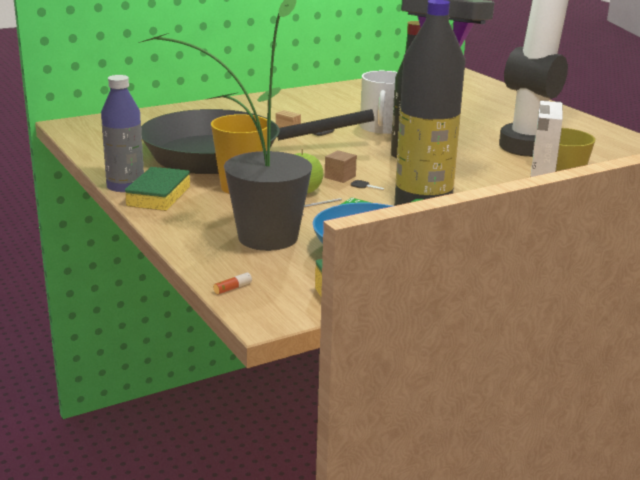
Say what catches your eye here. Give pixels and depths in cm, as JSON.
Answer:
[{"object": "bottle", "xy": [430, 110], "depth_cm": 130.9}, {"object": "sponge", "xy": [157, 188], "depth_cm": 139.1}]

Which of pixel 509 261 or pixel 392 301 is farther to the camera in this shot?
pixel 509 261

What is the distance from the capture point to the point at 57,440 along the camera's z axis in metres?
1.963

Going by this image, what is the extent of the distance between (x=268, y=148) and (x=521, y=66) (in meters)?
0.573

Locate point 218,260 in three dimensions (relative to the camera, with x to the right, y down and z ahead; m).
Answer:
(-0.135, 0.027, 1.240)

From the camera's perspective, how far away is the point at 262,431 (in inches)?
79.07

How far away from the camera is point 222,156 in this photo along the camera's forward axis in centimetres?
142.1

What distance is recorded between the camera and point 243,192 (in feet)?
4.030

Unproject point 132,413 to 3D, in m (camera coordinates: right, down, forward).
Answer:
(-0.415, 0.384, 2.056)

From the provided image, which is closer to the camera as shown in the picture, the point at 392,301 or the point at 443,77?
the point at 392,301

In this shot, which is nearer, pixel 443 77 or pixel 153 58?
pixel 443 77

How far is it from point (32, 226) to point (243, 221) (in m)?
1.865

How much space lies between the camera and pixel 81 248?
189.7 cm

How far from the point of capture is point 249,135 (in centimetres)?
139.5

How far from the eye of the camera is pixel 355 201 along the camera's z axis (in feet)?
4.708

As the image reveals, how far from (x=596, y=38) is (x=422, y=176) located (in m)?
4.643

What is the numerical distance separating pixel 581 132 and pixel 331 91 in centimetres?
65.7

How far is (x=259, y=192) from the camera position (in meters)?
1.219
